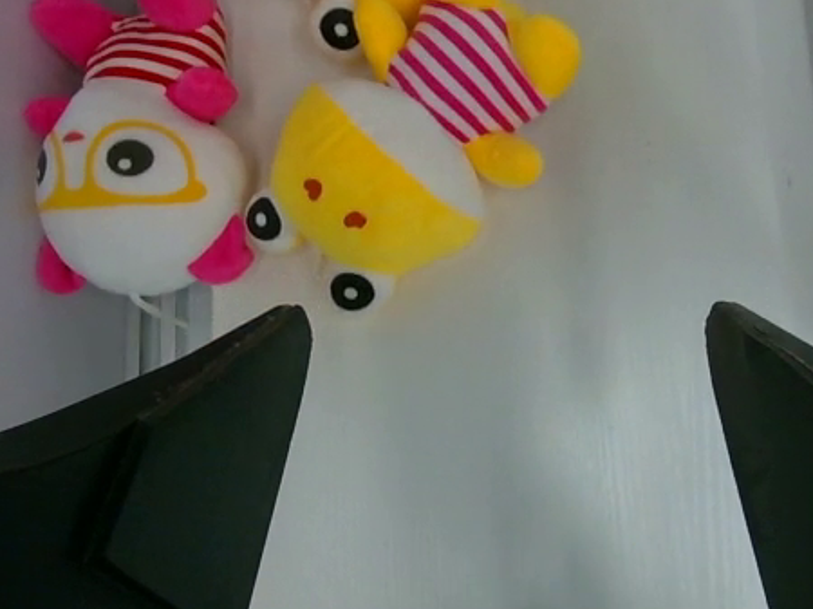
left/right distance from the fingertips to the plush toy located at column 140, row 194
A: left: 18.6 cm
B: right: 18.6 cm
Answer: A
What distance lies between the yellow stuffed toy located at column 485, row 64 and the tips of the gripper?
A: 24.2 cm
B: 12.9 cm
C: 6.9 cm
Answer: A
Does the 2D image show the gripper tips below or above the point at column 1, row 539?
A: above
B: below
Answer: A
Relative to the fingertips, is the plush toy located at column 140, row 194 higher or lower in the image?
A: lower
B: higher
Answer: B
